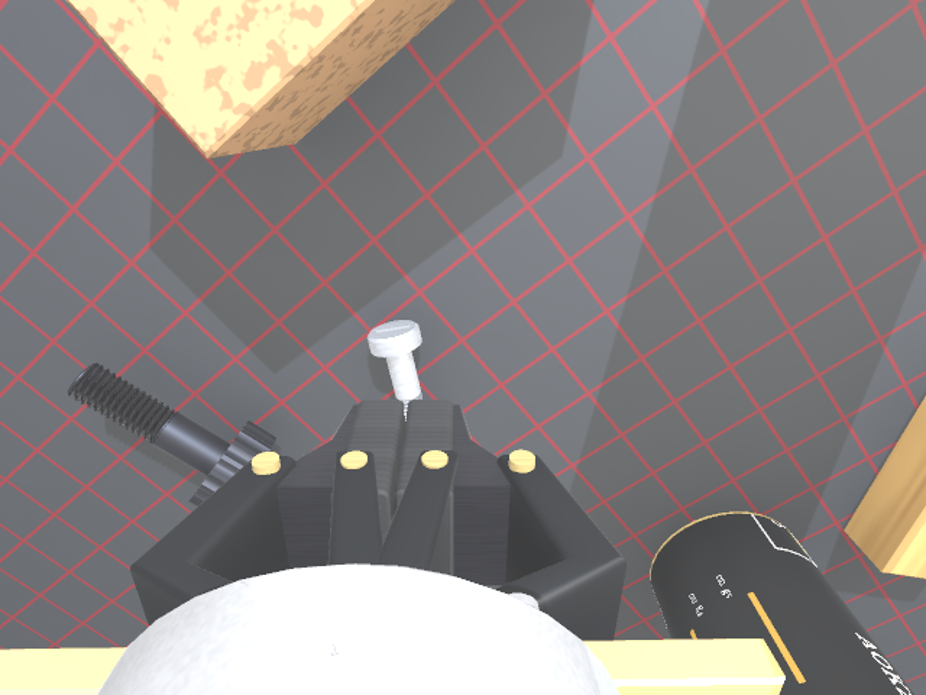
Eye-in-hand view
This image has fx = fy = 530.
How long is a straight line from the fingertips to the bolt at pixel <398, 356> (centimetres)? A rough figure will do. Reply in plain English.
It's 4 centimetres.

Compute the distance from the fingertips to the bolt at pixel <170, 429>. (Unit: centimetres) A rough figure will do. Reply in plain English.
roughly 8 centimetres

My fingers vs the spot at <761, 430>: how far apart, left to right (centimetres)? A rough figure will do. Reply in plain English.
Just about 11 centimetres to the right.

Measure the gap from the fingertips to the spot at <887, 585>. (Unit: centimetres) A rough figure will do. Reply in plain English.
roughly 20 centimetres

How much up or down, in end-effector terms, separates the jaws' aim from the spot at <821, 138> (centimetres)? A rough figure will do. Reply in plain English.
Nudge it 6 centimetres up.

